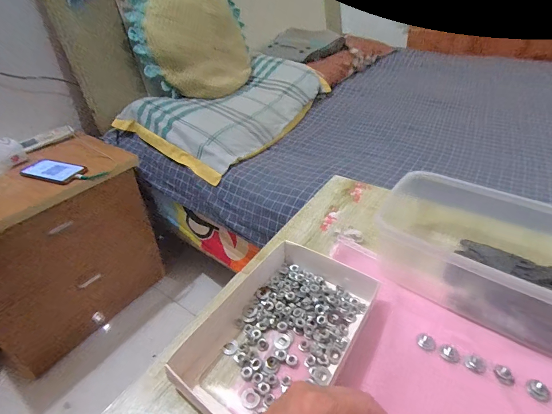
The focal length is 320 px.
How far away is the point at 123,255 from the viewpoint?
0.824 meters

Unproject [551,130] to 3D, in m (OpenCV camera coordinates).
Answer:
(0.882, -0.246, 1.014)

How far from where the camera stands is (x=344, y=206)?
21.52 inches

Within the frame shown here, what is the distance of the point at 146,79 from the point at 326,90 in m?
0.648

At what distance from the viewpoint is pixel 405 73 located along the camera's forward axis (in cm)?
134.2

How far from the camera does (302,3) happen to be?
1920 mm

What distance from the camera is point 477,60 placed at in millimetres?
1445

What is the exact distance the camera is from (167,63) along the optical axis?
1.022m

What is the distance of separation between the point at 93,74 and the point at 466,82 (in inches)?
56.22

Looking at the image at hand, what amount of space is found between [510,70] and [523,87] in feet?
0.577

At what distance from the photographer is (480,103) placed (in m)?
1.159

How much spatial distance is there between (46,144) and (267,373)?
981 mm

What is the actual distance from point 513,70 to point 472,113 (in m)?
0.526

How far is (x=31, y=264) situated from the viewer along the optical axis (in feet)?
2.272

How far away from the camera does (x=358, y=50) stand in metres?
1.423

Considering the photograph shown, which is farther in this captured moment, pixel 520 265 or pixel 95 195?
pixel 95 195

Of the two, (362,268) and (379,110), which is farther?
(379,110)

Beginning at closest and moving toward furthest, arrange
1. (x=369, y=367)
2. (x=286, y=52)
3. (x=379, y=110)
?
1. (x=369, y=367)
2. (x=379, y=110)
3. (x=286, y=52)

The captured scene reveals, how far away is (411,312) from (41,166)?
0.902 meters

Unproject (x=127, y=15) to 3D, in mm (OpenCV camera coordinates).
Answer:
(-584, -755, 1231)

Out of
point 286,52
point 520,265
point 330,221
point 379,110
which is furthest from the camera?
point 286,52

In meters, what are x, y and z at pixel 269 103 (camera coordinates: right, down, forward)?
(-0.020, -0.344, 1.046)

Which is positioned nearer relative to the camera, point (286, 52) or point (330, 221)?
point (330, 221)
